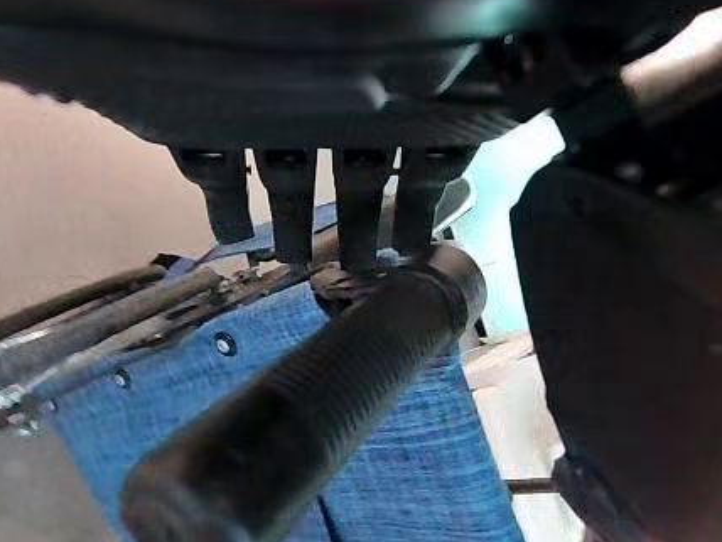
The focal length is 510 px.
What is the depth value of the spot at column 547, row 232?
Approx. 7.4cm.
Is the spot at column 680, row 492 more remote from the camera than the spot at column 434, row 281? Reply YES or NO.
NO.
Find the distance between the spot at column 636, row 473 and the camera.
Approx. 7.5cm.
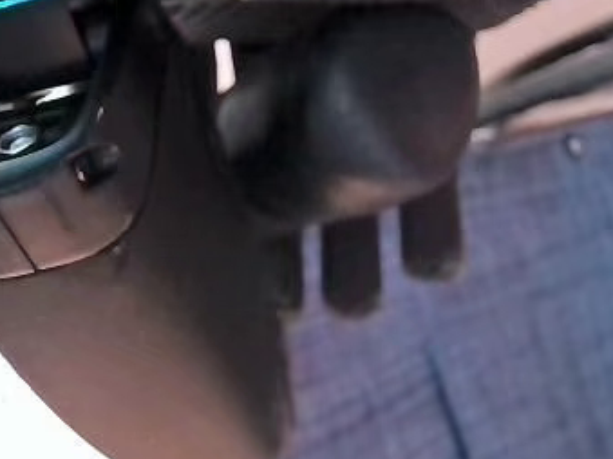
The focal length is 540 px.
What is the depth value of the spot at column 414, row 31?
Approx. 7.6cm.
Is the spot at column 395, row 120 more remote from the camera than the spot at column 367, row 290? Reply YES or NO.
NO.
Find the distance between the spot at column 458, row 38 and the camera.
Approx. 7.8cm.
